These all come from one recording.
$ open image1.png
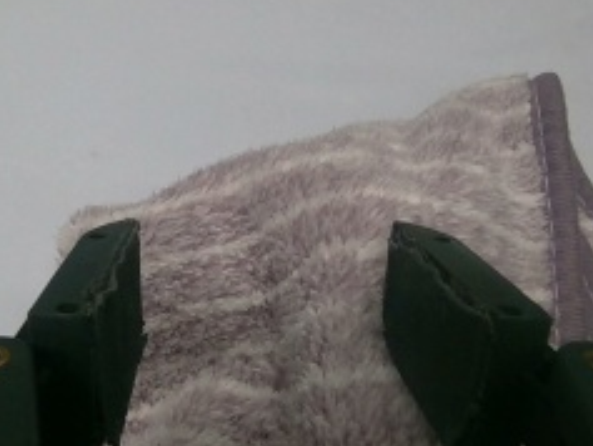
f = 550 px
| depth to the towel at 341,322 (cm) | 11.5 |
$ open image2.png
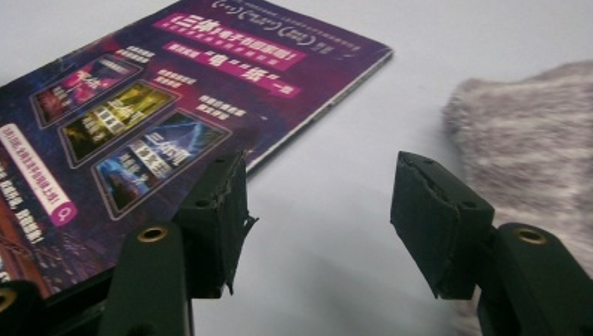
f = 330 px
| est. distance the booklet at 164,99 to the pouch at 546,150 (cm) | 19.0 |
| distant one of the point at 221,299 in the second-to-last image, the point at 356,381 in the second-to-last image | point at 221,299 in the second-to-last image |
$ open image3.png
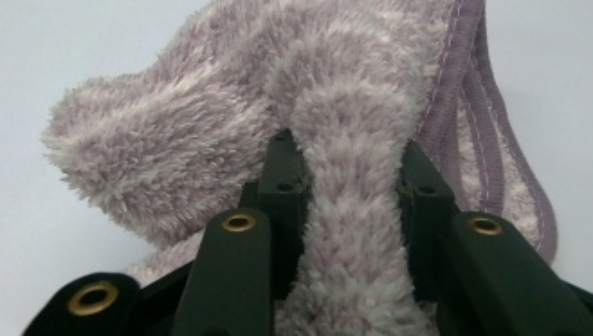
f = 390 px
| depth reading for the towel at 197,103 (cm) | 12.4 |
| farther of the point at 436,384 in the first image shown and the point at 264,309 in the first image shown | point at 264,309 in the first image shown |
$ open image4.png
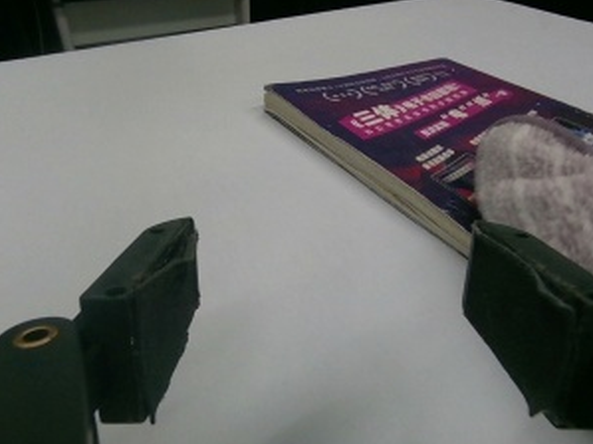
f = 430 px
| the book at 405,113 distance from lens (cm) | 27.9 |
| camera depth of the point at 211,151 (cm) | 24.8 |
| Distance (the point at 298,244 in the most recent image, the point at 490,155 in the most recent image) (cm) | 8.9 |
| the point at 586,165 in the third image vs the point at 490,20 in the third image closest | point at 586,165 in the third image |
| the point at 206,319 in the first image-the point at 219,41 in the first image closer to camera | point at 206,319 in the first image |
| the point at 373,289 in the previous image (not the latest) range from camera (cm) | 8.0 |
